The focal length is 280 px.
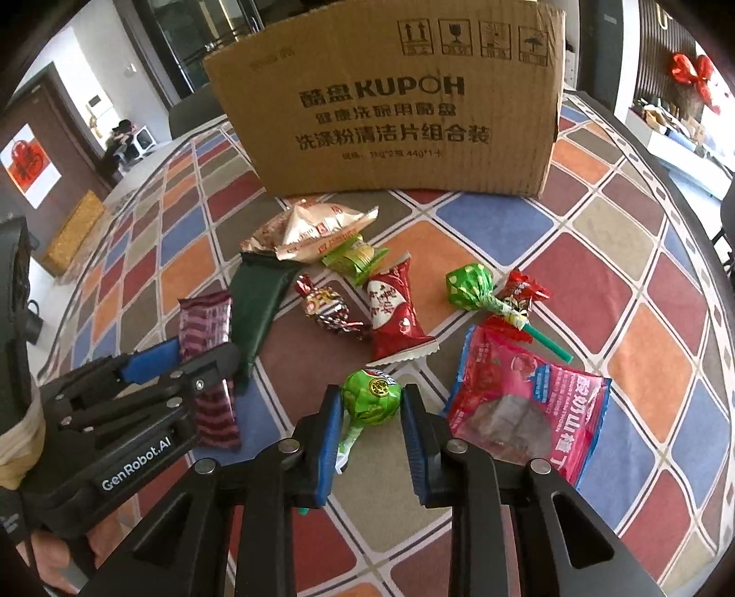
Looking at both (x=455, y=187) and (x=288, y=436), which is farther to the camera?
(x=455, y=187)

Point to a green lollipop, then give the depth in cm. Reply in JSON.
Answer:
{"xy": [373, 397], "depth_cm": 10.8}

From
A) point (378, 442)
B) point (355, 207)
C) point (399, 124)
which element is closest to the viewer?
point (378, 442)

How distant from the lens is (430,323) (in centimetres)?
15.0

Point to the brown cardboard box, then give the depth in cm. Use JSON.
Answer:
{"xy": [391, 105], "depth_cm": 13.8}

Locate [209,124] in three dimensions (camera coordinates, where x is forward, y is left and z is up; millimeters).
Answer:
(557, 452, 535)

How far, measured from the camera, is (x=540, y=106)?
109 mm

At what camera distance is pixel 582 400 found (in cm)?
9.9

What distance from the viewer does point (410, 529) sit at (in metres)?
0.102

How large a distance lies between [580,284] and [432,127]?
0.443ft

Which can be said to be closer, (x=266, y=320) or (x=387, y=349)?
(x=387, y=349)

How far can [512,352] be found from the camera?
116 mm

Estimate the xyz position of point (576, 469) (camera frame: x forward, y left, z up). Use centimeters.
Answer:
(9.0, -9.4, -7.0)

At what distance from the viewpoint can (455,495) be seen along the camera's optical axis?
0.211ft

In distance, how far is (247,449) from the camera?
0.135m

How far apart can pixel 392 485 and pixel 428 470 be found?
57mm

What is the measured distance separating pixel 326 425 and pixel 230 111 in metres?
0.216

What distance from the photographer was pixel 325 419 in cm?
9.3

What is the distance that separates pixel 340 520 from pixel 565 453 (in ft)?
0.356
